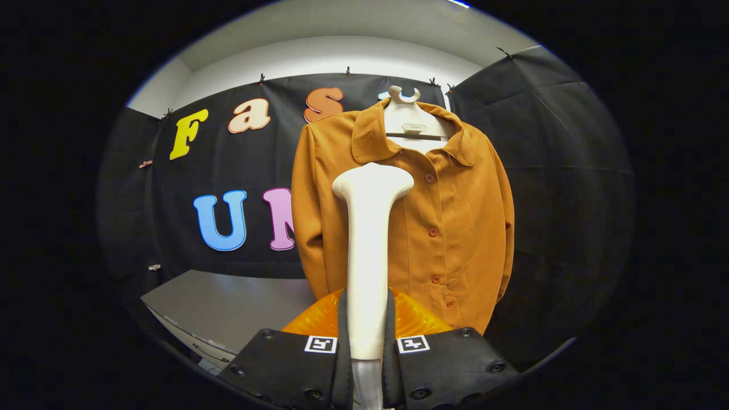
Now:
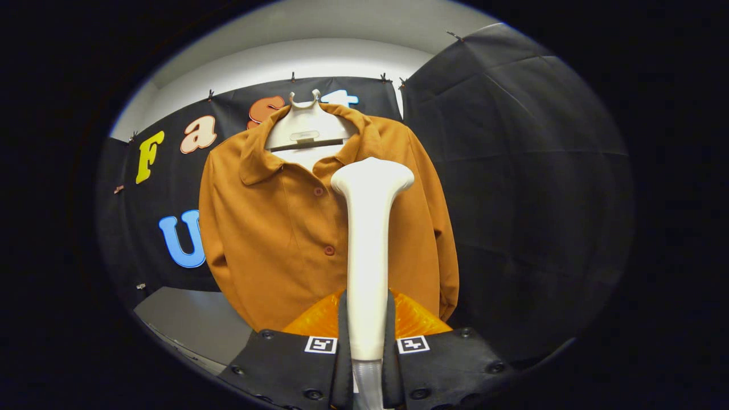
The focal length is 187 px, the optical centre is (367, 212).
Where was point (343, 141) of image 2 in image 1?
[441, 138]
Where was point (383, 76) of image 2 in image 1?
[432, 81]
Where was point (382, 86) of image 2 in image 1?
[432, 90]
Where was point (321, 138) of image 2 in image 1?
[426, 132]
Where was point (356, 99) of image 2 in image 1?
hidden
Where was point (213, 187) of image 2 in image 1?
[316, 160]
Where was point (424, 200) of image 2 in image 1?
[499, 198]
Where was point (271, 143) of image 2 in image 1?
[381, 129]
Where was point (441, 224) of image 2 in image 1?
[510, 218]
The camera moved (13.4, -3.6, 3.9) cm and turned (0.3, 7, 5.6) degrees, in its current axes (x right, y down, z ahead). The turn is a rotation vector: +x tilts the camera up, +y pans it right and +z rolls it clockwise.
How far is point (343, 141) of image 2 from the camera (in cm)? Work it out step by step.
Match in image 1: (441, 138)
Lens distortion: too large to triangulate
Depth ≈ 29.7 cm
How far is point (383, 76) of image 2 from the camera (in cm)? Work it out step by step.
Match in image 1: (432, 81)
Lens distortion: too large to triangulate
Depth ≈ 96.9 cm
